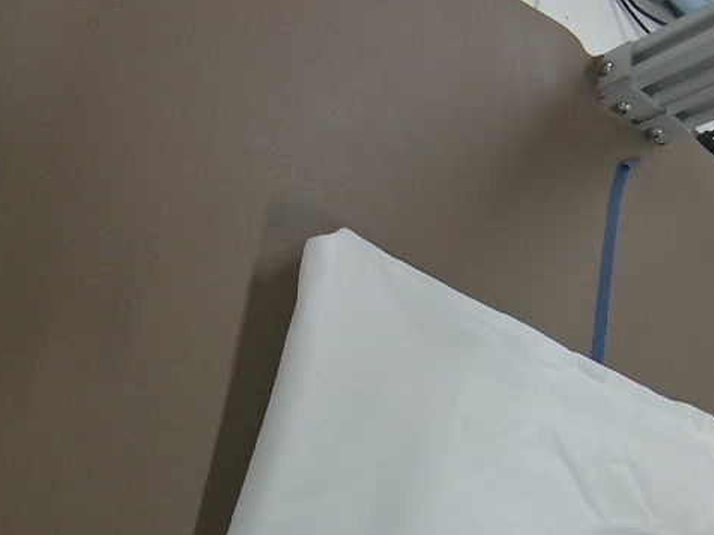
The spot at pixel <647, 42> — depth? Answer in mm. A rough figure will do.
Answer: 407
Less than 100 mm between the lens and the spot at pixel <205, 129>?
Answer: No
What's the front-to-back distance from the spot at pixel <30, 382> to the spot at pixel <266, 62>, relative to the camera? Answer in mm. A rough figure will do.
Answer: 79
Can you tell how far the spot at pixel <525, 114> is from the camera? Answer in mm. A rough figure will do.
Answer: 394
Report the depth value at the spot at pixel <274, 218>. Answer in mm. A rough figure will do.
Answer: 291
